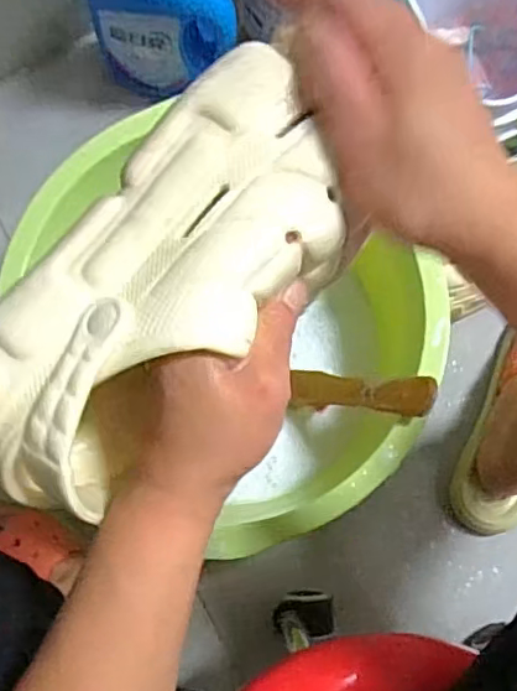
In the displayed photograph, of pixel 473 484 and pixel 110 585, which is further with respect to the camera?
pixel 473 484

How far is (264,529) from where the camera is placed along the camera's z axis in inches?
21.29

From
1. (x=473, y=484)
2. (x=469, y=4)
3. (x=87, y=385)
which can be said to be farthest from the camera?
(x=469, y=4)

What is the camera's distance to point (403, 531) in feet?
2.259

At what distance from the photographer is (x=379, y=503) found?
0.696 m

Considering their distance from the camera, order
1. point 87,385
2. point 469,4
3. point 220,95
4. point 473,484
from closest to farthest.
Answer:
point 87,385, point 220,95, point 473,484, point 469,4

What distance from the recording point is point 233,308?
0.290m

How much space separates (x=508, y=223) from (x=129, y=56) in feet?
1.870

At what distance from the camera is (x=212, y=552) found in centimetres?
52.3

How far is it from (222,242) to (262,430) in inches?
3.14

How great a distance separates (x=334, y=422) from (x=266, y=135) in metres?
0.414

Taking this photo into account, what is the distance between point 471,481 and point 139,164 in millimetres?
498

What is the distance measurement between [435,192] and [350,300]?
428mm

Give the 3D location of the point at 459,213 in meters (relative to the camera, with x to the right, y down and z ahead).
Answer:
(0.079, -0.050, 0.285)

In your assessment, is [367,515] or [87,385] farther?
[367,515]

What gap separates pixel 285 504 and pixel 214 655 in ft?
0.574

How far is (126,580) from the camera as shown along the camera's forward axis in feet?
0.937

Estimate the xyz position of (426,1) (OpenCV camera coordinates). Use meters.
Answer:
(0.188, -0.375, 0.852)

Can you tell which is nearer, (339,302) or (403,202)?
(403,202)

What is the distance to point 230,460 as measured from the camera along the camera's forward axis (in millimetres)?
297

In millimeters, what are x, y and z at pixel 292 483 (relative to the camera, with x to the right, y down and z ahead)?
(34, 139, 674)

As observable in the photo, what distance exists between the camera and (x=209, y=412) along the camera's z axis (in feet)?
0.940

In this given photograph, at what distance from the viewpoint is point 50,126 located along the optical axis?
82.0 cm
